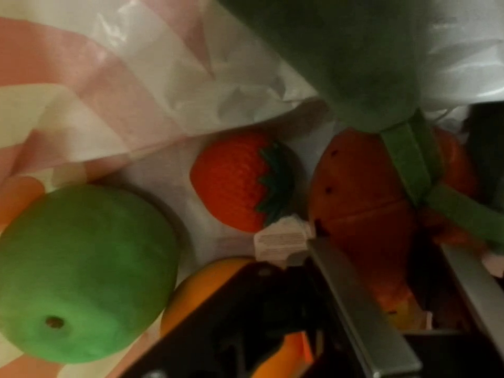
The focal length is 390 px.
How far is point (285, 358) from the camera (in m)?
0.196
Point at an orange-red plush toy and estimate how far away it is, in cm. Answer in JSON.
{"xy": [359, 194], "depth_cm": 13.8}
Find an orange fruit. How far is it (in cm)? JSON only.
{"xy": [197, 288], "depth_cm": 20.3}
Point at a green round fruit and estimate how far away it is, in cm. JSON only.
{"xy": [84, 273], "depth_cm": 16.6}
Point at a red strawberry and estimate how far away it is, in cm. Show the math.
Pixel: (228, 181)
Edge pixels: (204, 204), (287, 156)
Size in the image = √((287 - 204)² + (204 - 156)²) = 96 px
Physical size ≈ 4.5 cm
Depth = focal length · physical size / size in the image = 390 · 4.5 / 96 = 18.3 cm
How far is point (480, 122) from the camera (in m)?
0.146
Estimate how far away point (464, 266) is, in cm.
12.2
